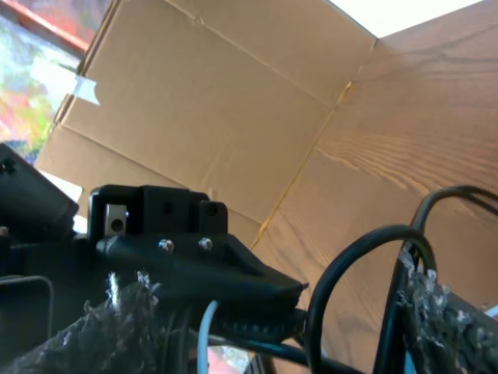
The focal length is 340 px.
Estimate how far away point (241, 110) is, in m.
0.882
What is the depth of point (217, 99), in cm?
86.4
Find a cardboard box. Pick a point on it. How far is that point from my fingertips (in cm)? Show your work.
Where the fingertips would meet: at (267, 308), depth ~ 9.5 cm
Cardboard box: at (222, 73), depth ~ 85.2 cm
Forward = object depth - fingertip depth = 85.2 - 9.5 = 75.7 cm
Right of the fingertips ~ -11.7 cm
Down from the fingertips ~ -31.8 cm
Straight-line distance = sqrt(forward**2 + right**2 + down**2) = sqrt(75.7**2 + (-11.7)**2 + (-31.8)**2) = 82.9 cm
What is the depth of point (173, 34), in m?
0.813
